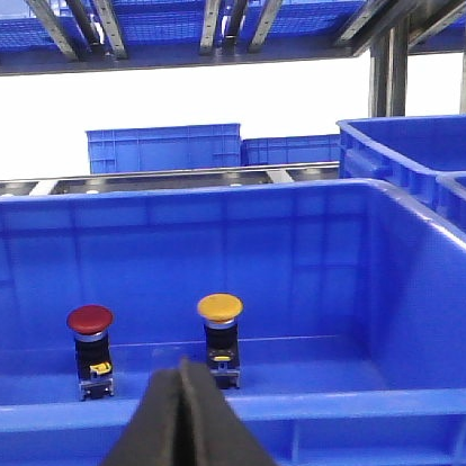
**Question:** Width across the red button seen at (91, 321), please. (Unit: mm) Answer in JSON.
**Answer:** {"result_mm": 39}

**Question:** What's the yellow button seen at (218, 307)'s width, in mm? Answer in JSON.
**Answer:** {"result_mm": 38}

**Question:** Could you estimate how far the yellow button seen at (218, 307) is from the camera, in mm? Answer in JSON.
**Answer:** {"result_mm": 466}

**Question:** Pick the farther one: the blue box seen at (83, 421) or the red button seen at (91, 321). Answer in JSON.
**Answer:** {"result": "red button"}

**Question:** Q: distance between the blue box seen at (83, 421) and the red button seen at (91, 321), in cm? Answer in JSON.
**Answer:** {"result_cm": 25.4}

